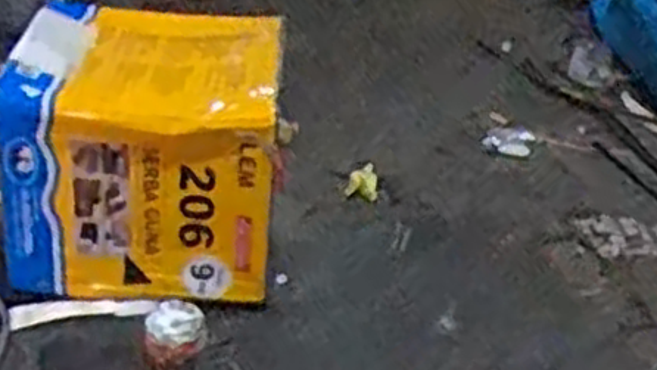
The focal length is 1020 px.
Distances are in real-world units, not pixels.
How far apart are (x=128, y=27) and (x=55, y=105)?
0.132 metres

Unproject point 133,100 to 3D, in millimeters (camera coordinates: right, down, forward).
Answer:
(-177, -76, 926)

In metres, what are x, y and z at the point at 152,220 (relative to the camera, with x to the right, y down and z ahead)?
(-0.166, 0.033, 0.964)

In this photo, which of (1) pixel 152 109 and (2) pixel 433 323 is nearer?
(1) pixel 152 109

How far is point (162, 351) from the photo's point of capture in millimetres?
792

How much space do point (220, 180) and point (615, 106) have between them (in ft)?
2.156

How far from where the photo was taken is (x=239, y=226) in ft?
3.164

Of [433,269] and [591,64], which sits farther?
[591,64]

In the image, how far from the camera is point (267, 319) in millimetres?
1036

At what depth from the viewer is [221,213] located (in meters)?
0.955

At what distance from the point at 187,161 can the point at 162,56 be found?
0.457 feet

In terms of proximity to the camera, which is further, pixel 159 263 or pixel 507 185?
pixel 507 185

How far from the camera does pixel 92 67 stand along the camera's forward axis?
0.979 m

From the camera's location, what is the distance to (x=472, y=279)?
1.126 meters

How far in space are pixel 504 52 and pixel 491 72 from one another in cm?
3.9

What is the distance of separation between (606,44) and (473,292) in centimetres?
50.3

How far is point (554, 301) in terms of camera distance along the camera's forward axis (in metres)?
1.128

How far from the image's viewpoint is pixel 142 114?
91.5 centimetres

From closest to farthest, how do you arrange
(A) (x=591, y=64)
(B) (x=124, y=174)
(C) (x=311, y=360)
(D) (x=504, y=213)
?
(B) (x=124, y=174), (C) (x=311, y=360), (D) (x=504, y=213), (A) (x=591, y=64)

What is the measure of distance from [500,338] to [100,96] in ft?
1.647

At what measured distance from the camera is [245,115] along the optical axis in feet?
2.964

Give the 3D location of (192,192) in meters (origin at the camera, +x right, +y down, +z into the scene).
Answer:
(-0.126, 0.007, 0.942)

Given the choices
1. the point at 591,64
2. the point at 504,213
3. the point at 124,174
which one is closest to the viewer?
the point at 124,174
